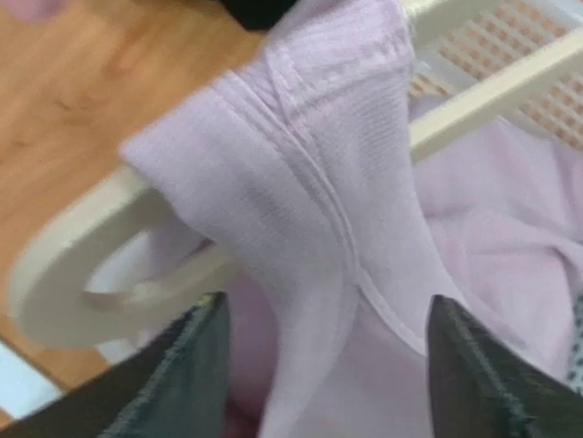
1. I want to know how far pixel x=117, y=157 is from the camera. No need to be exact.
54 cm
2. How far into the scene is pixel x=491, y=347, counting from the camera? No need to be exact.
11 cm
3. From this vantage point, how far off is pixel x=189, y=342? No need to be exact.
11 cm
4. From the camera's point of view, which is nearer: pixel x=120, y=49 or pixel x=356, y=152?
pixel x=356, y=152
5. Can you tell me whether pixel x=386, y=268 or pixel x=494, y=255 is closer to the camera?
pixel x=386, y=268
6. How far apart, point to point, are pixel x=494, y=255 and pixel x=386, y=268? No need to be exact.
25 cm
